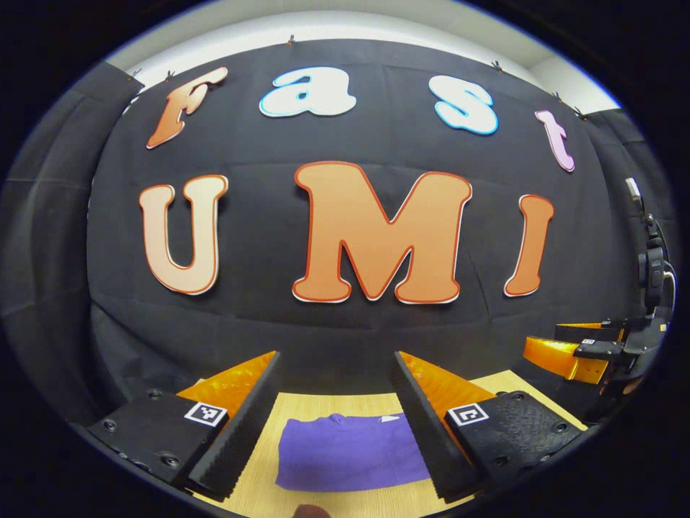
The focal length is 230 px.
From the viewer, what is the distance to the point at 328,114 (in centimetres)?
26.5

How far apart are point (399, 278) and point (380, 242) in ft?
0.210

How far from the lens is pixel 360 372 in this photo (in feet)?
1.281

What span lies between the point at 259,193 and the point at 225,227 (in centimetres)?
8.3

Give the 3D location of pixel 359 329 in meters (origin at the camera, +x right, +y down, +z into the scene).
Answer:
(0.025, 0.128, 0.355)

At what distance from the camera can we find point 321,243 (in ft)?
1.041

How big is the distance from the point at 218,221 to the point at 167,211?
12.4cm

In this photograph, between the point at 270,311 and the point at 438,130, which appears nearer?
the point at 438,130

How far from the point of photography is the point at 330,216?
30.8 centimetres

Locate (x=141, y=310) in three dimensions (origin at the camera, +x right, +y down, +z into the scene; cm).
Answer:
(-46.7, 13.3, 36.3)

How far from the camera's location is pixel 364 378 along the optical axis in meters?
0.397

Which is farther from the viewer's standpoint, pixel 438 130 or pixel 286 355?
pixel 286 355

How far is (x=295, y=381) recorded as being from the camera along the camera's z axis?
0.410 m

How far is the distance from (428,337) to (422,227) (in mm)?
211

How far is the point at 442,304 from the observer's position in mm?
337

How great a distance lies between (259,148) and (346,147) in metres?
0.125

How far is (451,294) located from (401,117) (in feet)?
1.007

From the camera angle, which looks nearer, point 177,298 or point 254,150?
point 254,150

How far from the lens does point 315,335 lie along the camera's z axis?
14.35 inches

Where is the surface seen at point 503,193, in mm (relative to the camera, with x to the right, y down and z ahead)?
(245, -115, 279)

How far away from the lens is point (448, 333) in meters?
0.350
